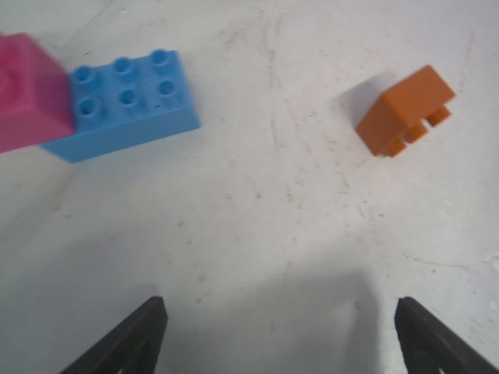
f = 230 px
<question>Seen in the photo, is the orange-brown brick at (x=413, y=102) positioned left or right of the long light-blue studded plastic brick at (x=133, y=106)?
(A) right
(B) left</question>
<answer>(A)</answer>
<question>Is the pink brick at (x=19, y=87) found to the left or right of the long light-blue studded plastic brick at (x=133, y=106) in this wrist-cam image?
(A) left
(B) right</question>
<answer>(A)</answer>
